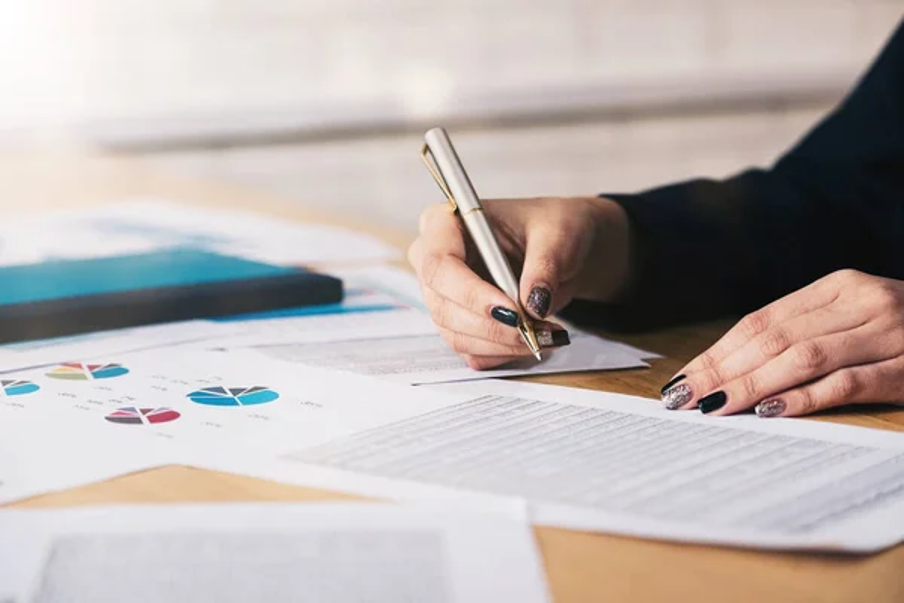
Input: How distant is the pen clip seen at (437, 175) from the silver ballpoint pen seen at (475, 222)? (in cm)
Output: 4.2 cm
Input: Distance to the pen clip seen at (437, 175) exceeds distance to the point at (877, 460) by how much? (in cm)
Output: 19.0 cm
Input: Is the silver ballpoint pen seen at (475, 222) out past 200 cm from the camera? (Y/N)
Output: N
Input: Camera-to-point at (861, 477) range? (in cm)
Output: 74.0 cm
